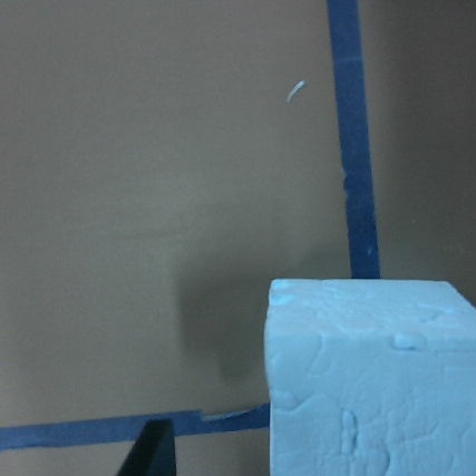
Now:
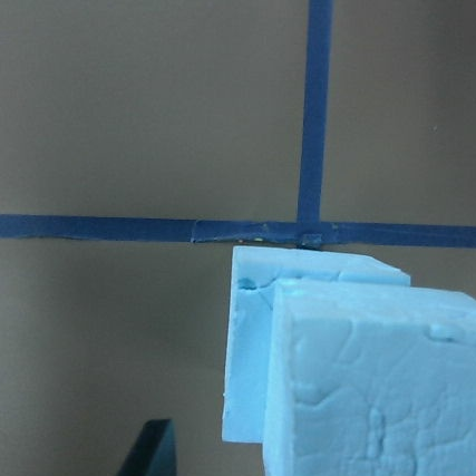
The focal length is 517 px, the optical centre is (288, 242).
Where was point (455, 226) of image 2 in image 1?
out of view
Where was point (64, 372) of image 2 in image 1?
out of view
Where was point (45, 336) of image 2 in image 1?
out of view
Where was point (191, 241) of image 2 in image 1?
out of view
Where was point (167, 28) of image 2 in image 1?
out of view
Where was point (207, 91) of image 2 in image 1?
out of view
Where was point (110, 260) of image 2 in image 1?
out of view
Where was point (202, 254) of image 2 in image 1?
out of view
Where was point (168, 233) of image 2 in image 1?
out of view
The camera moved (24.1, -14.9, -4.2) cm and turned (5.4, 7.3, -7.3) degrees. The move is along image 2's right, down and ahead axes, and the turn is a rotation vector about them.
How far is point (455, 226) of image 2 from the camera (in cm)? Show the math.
In image 1: out of view, so can't triangulate
Estimated depth ≈ 23.8 cm
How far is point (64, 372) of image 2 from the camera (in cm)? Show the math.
In image 1: out of view, so can't triangulate
Estimated depth ≈ 22.7 cm
